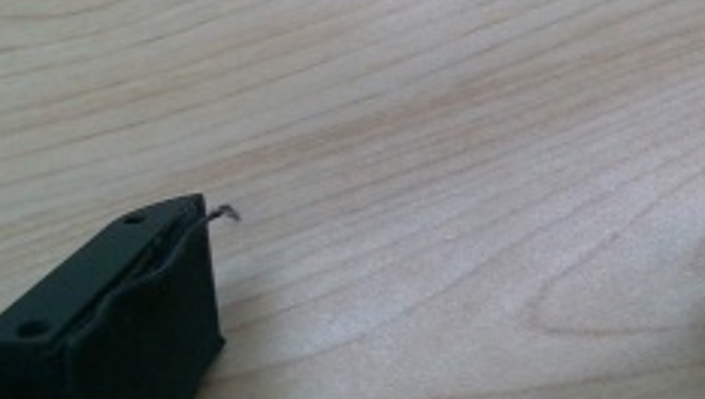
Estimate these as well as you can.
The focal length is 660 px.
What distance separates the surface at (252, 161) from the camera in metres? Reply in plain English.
Somewhere near 0.117 m.
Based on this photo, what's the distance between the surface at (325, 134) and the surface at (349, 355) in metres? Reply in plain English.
Approximately 0.040 m.
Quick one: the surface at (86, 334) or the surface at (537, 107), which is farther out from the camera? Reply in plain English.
The surface at (537, 107) is further.
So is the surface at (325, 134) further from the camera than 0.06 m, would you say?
Yes
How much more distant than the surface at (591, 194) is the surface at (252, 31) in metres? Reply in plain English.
Roughly 0.024 m farther from the camera.
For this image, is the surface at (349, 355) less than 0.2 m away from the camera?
Yes
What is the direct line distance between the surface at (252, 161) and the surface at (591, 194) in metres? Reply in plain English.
Looks like 0.059 m.
